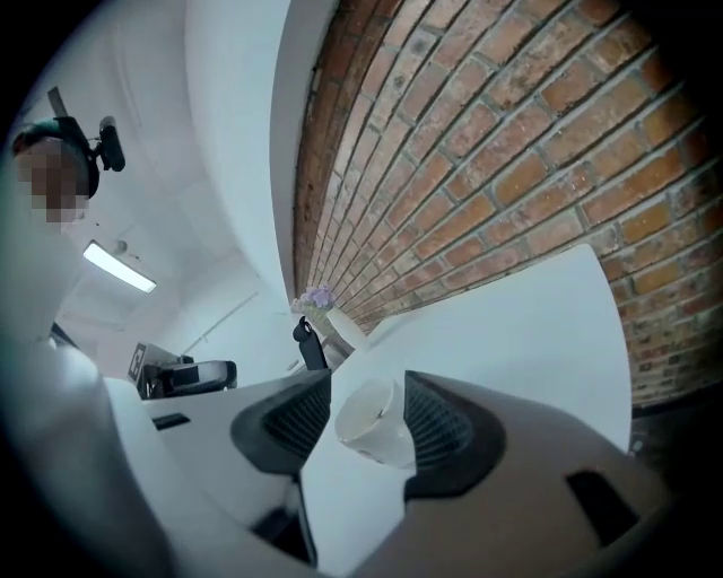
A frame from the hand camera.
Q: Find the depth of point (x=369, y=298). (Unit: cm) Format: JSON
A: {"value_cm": 84.4}
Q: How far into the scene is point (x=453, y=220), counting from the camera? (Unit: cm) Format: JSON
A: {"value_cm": 33.9}
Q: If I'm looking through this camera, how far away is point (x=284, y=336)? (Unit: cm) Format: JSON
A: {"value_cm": 270.7}
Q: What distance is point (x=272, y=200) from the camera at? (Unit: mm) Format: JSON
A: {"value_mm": 581}
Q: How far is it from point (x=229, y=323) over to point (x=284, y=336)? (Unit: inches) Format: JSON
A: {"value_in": 39.0}
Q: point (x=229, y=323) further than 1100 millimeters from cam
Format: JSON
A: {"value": true}
